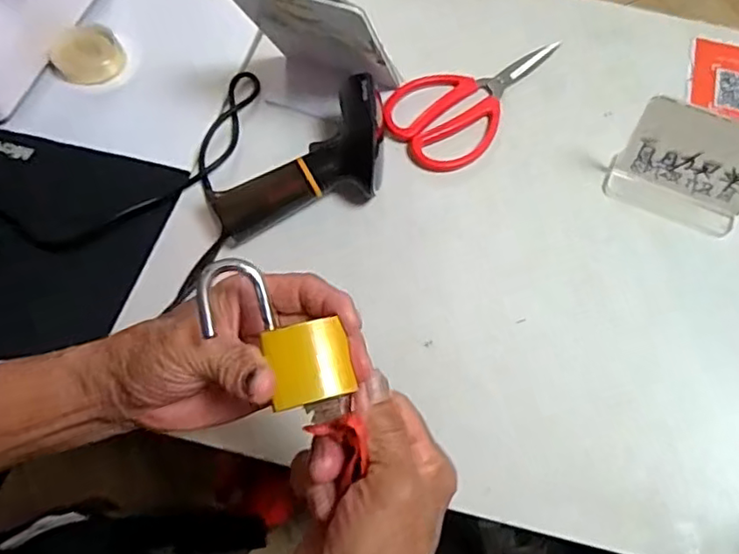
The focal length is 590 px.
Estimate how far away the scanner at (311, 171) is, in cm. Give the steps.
Endpoints: (221, 234), (381, 104)
True size ≈ 16.5 cm
Size in pixels = √((381 - 221)² + (234 - 104)²) = 206 px
Depth = focal length · true size / size in pixels = 590 · 16.5 / 206 = 47.3 cm
